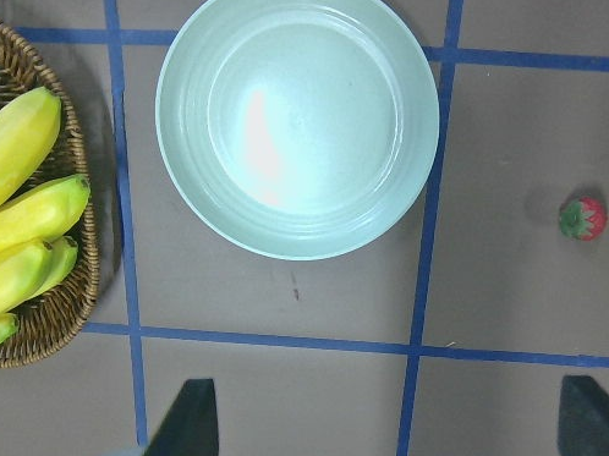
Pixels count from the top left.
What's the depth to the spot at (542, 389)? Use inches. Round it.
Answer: It's roughly 18 in from the lens.
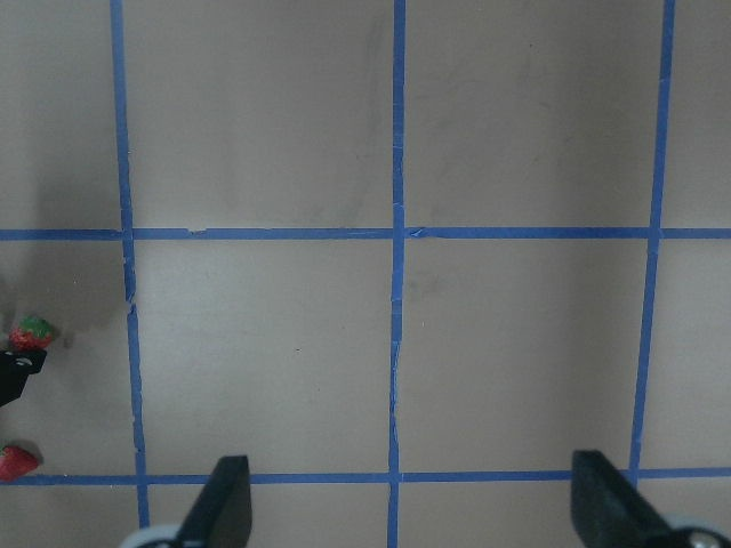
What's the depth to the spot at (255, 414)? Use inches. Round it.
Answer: It's roughly 20 in from the lens.
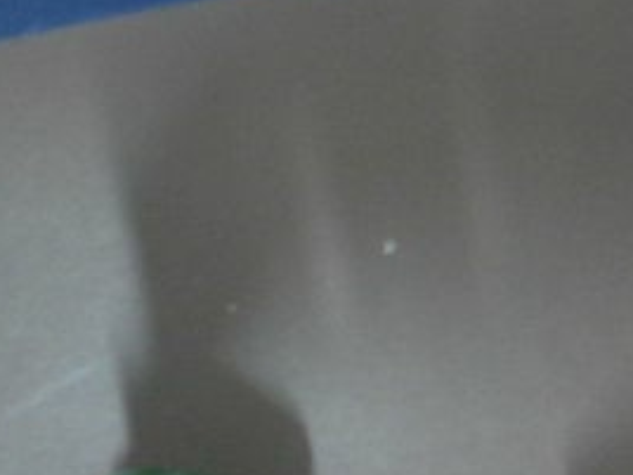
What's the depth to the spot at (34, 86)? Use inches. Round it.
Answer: It's roughly 6 in from the lens.
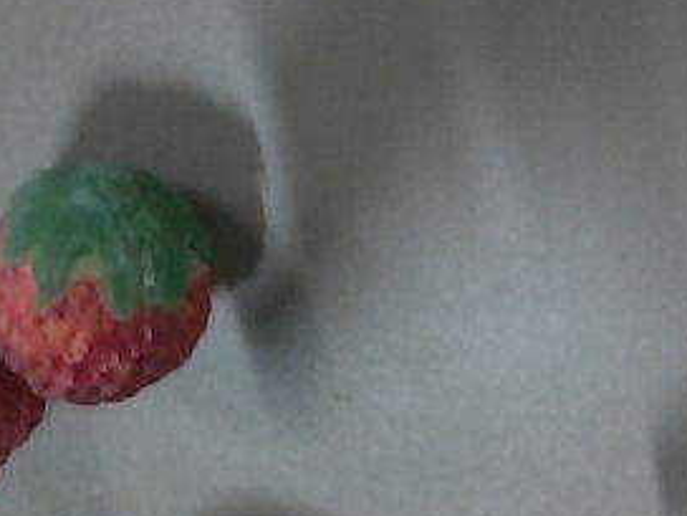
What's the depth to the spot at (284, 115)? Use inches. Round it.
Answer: It's roughly 6 in from the lens.
